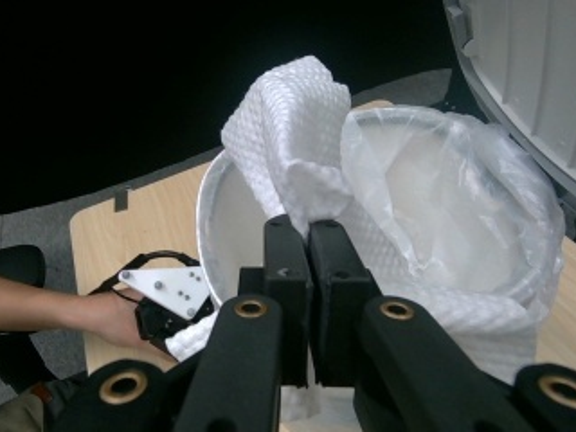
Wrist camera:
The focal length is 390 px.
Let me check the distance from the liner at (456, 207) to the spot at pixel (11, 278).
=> 52.2 centimetres.
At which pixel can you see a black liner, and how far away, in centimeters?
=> Not visible.
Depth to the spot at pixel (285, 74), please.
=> 14.7 centimetres.
